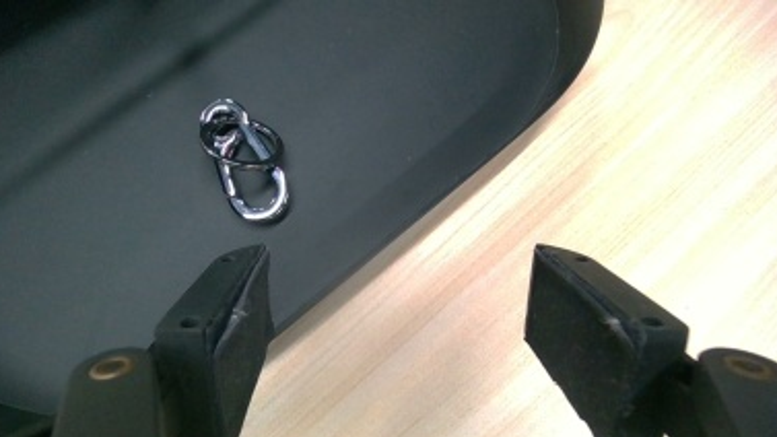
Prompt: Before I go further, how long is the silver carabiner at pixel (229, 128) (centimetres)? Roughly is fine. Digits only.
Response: 5

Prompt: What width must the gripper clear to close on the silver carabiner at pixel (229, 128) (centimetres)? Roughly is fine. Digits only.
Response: 3

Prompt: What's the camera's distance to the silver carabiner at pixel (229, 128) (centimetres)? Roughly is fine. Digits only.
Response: 17

